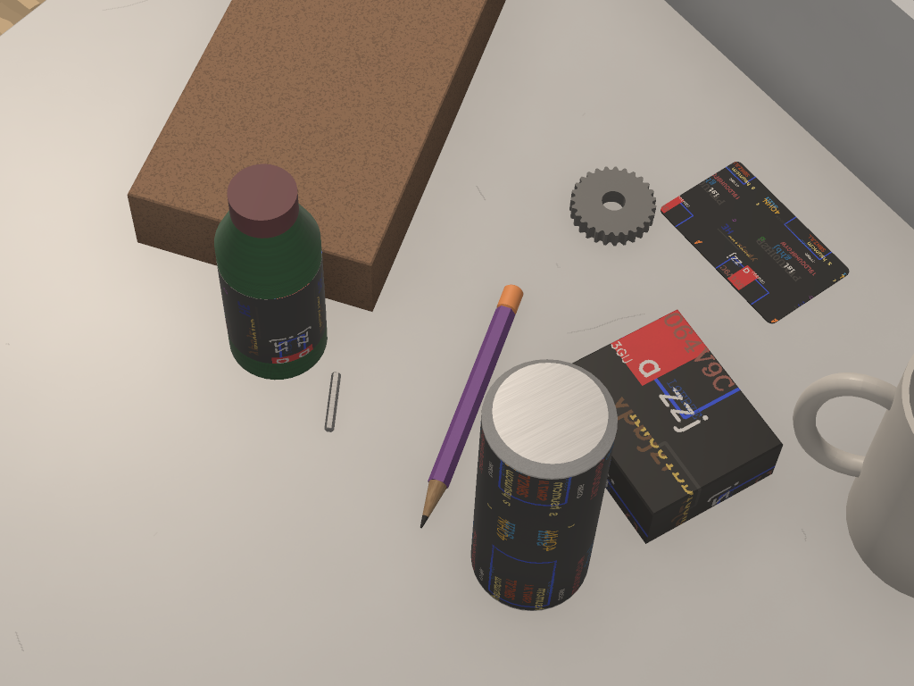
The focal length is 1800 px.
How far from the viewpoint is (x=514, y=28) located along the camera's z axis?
3.203 feet

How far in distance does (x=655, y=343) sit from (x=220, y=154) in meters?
0.23

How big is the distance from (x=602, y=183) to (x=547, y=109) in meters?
0.06

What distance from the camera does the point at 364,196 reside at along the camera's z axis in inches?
33.99

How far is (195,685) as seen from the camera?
2.541ft

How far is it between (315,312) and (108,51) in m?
0.23

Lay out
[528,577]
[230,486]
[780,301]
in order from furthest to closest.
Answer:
[780,301], [230,486], [528,577]

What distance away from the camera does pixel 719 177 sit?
92.5 cm

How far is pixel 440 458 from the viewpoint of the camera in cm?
82.6

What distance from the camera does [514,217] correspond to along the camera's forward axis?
0.91 m

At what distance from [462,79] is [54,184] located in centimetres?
21.5

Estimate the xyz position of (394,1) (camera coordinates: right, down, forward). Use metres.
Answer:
(-0.032, -0.176, 0.929)

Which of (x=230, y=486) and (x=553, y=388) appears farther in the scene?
(x=230, y=486)

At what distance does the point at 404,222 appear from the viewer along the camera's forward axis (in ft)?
2.92

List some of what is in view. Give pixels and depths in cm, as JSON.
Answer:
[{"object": "mug", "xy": [874, 473], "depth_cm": 77.7}, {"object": "card", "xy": [754, 242], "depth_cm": 90.4}]

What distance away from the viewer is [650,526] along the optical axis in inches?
31.48

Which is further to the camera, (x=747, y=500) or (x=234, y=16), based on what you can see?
(x=234, y=16)

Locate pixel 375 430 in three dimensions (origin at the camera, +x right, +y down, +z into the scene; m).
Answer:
(-0.038, 0.041, 0.843)
